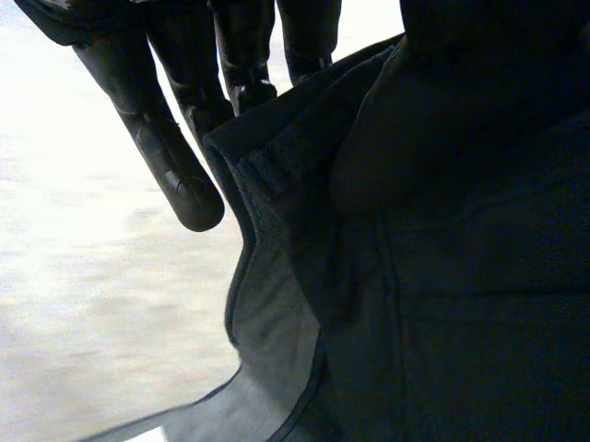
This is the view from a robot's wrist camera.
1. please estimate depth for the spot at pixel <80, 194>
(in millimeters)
Somewhere near 662 mm.
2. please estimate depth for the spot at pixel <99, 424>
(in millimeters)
Somewhere near 505 mm.
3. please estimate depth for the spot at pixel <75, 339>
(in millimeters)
Somewhere near 551 mm.
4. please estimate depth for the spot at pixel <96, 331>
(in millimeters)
Somewhere near 566 mm.
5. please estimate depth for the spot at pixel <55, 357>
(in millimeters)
Somewhere near 532 mm.
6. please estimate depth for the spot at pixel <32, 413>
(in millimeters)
Somewhere near 490 mm.
